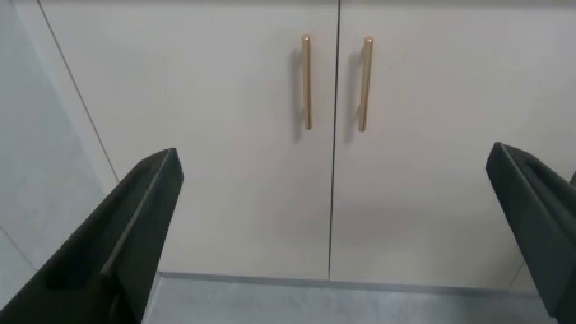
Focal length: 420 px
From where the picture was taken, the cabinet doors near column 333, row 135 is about 65.1 centimeters away.
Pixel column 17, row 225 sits 57.7 centimeters from the camera.
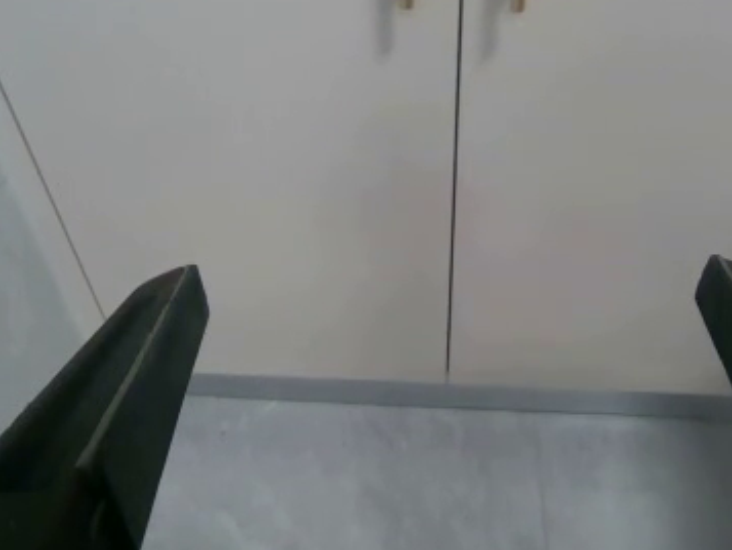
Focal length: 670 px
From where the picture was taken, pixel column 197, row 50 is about 55.7 centimeters away.
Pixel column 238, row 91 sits 57.5 centimeters from the camera.
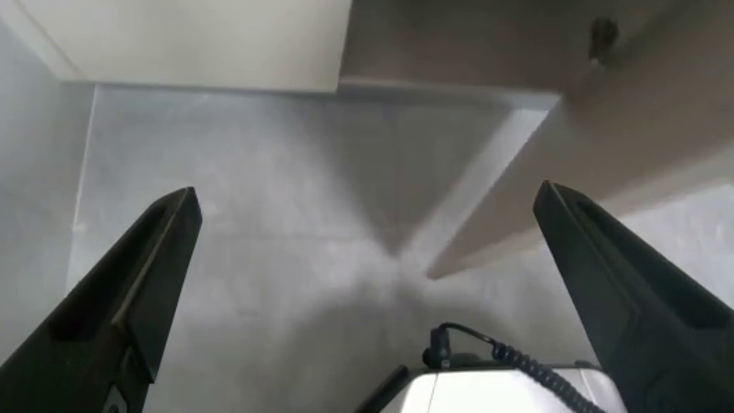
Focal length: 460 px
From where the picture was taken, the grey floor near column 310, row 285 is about 75.2 centimeters away.
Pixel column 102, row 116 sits 77.0 centimeters from the camera.
